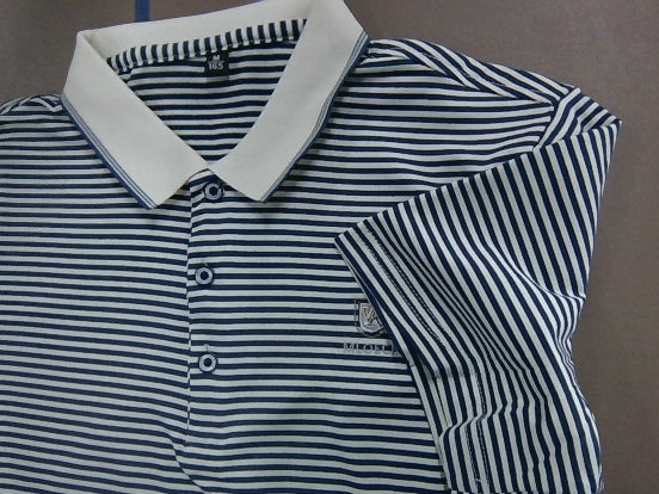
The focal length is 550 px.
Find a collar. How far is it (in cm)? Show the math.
Location: (152, 161)
Endpoints: (83, 131), (338, 87)
Apparent span = sqrt((338 - 83)^2 + (131 - 87)^2) = 259 px
True span ≈ 15.8 cm
Depth = focal length * true span / apparent span = 550 * 15.8 / 259 = 33.6 cm
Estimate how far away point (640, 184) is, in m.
0.292
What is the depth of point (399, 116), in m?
0.313
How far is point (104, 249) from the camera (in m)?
0.334
